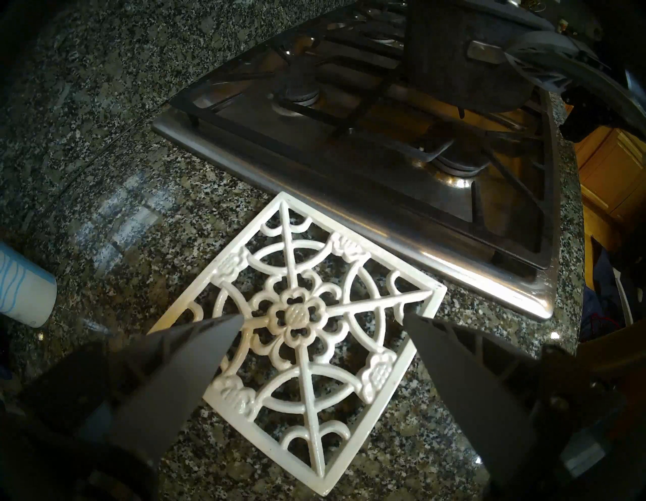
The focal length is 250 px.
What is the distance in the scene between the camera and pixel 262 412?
16.0cm

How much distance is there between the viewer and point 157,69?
0.981 ft

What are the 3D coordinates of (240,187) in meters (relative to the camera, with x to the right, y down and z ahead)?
(-0.088, -0.069, 0.260)

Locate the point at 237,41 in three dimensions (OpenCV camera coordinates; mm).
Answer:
(-157, -388, 389)

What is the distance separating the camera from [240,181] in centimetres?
26.5

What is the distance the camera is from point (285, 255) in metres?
0.20

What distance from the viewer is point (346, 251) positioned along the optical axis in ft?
0.67

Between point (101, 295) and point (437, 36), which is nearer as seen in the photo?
point (437, 36)

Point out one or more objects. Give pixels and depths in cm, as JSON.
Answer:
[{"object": "trivet", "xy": [303, 315], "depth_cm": 18.1}, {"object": "pot", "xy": [454, 67], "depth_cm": 18.3}]

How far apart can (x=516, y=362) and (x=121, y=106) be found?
47.0 centimetres

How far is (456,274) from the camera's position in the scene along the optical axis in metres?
0.21

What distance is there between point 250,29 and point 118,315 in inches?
20.58

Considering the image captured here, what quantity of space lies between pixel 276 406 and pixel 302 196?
7.26 inches

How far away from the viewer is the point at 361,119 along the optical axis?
0.917 feet

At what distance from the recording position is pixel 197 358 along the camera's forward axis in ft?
0.27

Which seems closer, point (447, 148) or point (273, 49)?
point (447, 148)

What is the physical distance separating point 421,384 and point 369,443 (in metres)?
0.06

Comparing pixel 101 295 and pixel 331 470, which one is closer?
pixel 331 470
